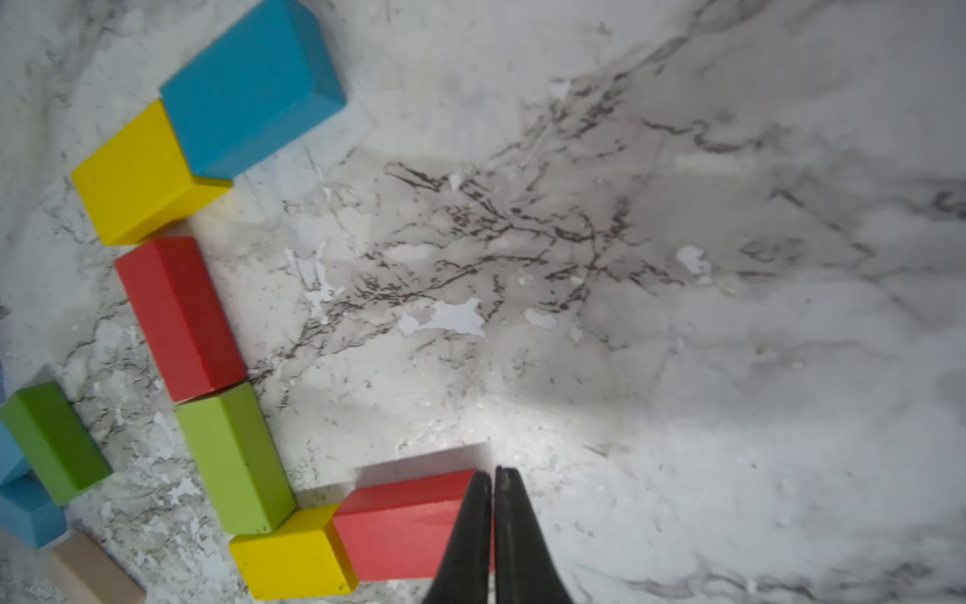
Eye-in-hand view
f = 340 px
(1) Quick check: width of the light green block located at (223,422)?
Solution: Around 1.3 inches, I'd say.
(2) how long is the light green block located at (223,422)
Solution: close to 2.4 inches
(3) Confirm or deny: the red block located at (162,271) is wider than 0.61 inches.
Solution: Yep.
(4) Find the distance between the red block located at (162,271) and the camera.
Solution: Looks like 5.2 inches.
